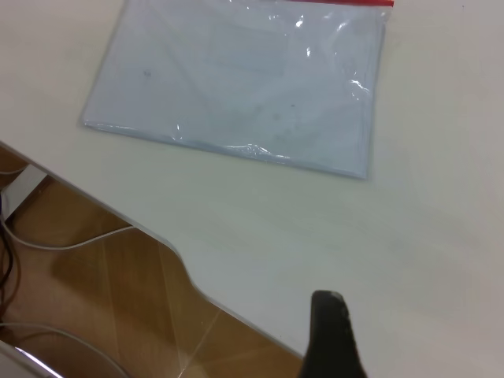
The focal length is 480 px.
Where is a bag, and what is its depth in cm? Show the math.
Location: (245, 79)
Edges: (107, 48), (374, 89)
Apparent size = √((374 − 107)² + (89 − 48)²) = 270 px
True size ≈ 31.3 cm
Depth = focal length × true size ÷ apparent size = 480 × 31.3 ÷ 270 = 55.6 cm
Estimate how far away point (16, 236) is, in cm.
128.5
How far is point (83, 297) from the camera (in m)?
1.231
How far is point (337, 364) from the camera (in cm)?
9.1
